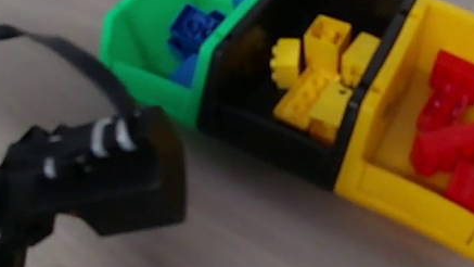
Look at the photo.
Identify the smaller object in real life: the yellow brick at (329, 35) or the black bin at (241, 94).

yellow brick

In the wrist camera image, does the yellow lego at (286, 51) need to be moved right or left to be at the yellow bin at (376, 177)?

right

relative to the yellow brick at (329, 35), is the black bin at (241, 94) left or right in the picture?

left

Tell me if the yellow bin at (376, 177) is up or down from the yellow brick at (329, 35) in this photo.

down

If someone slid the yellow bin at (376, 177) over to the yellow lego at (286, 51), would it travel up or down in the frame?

up

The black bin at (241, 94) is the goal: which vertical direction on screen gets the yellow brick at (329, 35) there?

down

